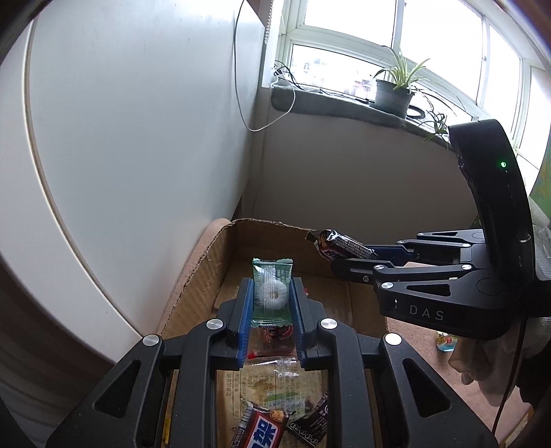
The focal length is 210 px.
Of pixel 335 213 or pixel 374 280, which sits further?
pixel 335 213

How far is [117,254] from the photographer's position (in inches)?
5.00

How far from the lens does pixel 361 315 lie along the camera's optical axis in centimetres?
19.8

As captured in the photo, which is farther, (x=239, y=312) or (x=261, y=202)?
(x=261, y=202)

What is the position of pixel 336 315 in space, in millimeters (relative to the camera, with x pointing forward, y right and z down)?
(221, 75, 98)

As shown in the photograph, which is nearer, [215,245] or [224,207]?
[215,245]

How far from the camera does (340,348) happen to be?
0.199ft

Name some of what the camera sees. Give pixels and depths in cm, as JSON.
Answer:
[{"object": "open brown corrugated cardboard box", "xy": [207, 262], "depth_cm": 19.7}, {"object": "windowsill", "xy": [339, 109], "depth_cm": 54.4}]

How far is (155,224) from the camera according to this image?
0.182 meters

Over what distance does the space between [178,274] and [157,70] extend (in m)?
0.231

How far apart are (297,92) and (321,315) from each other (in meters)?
0.632

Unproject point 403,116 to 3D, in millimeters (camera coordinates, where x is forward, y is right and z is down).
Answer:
(568, 471, -400)

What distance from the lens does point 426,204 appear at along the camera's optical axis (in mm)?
685

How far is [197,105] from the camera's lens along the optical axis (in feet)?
0.702

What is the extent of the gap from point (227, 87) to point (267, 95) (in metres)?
0.302

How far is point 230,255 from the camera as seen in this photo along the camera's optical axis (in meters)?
0.253

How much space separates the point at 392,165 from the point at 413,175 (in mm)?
103

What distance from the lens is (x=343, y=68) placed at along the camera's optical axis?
1011 mm
